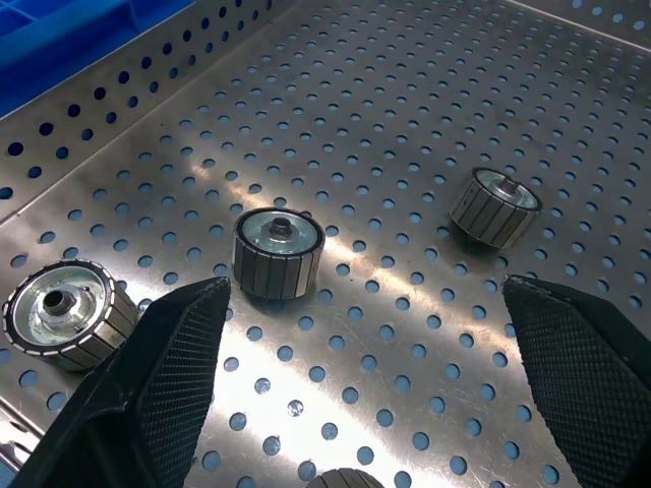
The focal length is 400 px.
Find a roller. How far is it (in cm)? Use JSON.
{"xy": [278, 254], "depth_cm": 16.1}
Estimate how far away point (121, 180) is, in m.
0.218
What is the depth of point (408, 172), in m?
0.239
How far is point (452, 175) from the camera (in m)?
0.241
